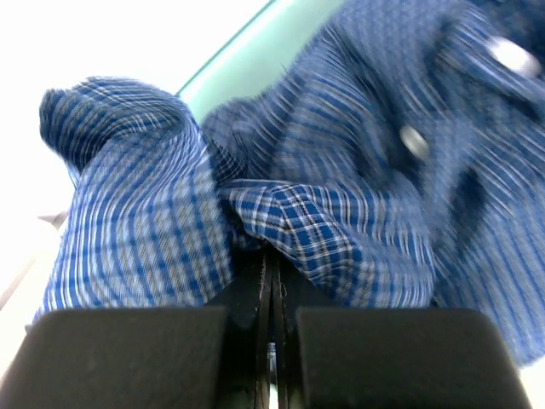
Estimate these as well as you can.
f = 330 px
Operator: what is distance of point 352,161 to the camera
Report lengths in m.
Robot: Its depth is about 0.153m.
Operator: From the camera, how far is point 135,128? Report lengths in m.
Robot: Looks like 0.129m.
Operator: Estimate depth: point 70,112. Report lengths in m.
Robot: It's 0.123m away.
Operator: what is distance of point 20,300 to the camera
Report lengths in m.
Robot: Around 0.503m.
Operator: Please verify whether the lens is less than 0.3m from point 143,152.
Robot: Yes.
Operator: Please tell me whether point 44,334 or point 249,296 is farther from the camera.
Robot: Point 249,296 sits farther back.
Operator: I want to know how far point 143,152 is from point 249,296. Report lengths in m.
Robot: Roughly 0.073m.
